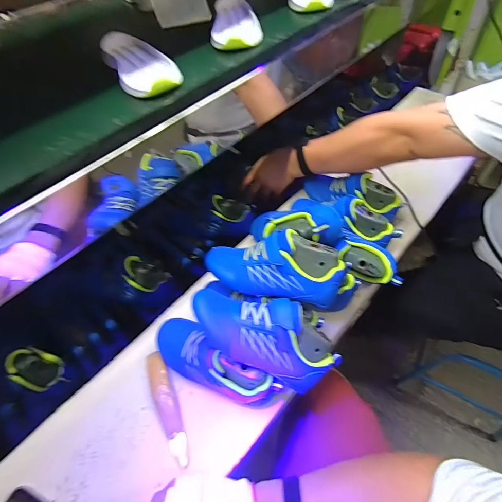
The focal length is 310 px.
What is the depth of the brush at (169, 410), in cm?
46.4
